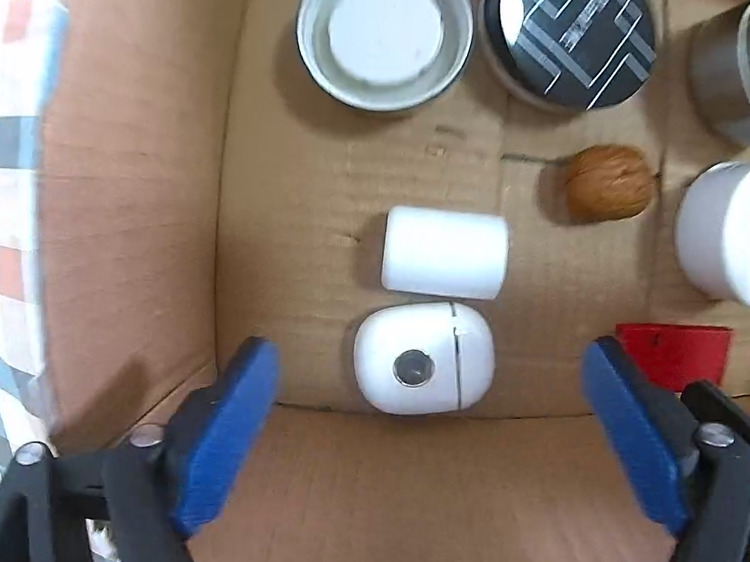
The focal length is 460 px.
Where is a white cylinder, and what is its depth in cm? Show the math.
Location: (445, 252)
Endpoints: (383, 247), (508, 260)
Size in pixels = √((508 - 383)² + (260 - 247)²) = 126 px
Actual size ≈ 4.4 cm
Distance from the camera = focal length × actual size / size in pixels = 460 × 4.4 / 126 = 16.1 cm
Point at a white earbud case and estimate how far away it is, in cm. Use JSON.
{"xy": [423, 368], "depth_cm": 16.6}
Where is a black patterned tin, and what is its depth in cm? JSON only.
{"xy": [572, 22], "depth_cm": 15.8}
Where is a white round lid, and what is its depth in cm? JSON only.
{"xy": [748, 232], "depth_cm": 15.8}
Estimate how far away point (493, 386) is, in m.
0.194
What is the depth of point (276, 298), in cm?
18.4
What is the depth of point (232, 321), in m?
0.183
